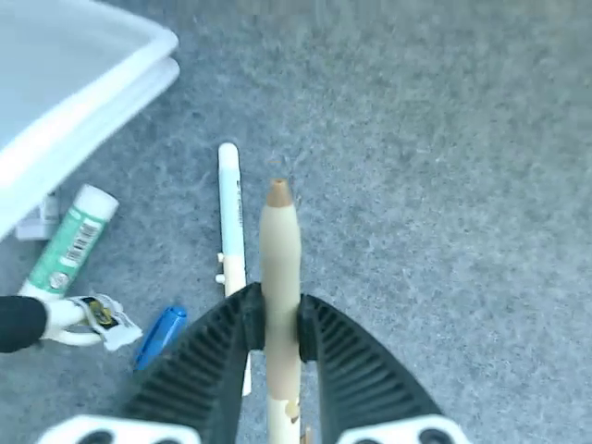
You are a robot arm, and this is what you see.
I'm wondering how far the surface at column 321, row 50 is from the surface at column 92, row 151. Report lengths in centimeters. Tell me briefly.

Approximately 15 cm.

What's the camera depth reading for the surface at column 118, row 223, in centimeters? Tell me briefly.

Close to 25 cm.

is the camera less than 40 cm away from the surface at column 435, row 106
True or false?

true

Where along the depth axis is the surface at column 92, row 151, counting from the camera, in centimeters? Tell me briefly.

It's about 24 cm away.

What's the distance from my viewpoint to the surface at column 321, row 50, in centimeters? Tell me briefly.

The surface at column 321, row 50 sits about 26 cm away.

